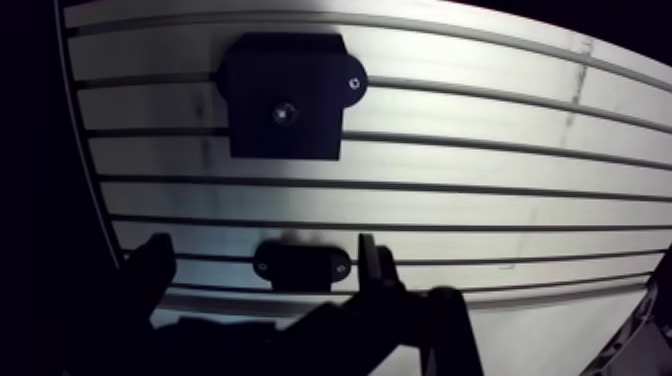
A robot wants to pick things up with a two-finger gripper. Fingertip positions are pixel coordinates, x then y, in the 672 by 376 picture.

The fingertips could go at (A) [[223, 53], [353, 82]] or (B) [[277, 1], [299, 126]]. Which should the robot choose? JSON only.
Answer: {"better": "A", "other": "finger_hits_object"}

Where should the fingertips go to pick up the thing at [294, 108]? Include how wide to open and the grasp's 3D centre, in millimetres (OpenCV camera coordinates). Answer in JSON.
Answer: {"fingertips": [[223, 95], [352, 97]], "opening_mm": 90, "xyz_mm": [-31, -71, 255]}

